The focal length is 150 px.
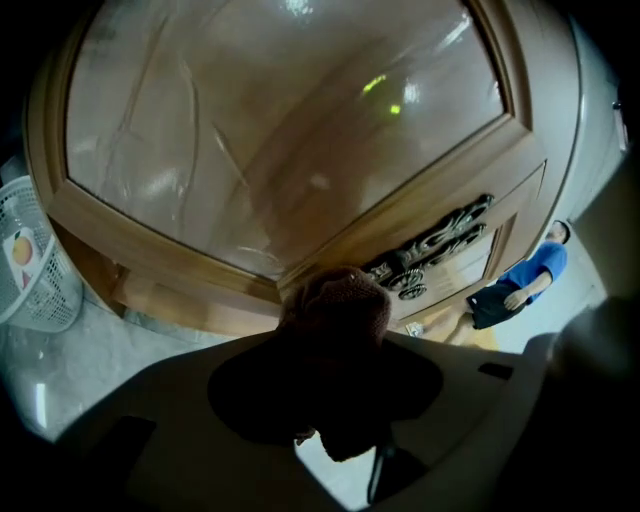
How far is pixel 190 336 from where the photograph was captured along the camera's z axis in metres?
0.310

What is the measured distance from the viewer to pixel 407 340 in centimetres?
7.3

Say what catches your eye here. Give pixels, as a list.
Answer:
- sink cabinet (280, 131)
- dark reddish cloth (335, 306)
- ornate dark handles (429, 246)

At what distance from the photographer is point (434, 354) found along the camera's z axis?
0.053 metres
